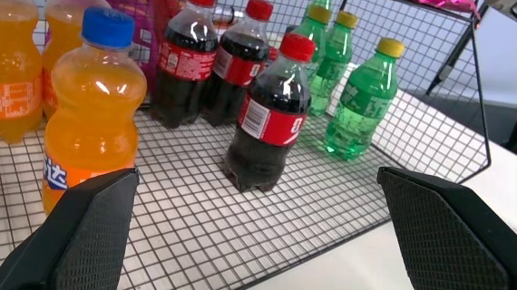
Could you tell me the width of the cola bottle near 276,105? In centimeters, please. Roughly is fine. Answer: 6 cm
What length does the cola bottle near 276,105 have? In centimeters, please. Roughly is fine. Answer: 15 cm
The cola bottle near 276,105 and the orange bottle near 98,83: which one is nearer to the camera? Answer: the orange bottle
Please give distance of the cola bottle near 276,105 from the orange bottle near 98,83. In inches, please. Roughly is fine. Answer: 6 in
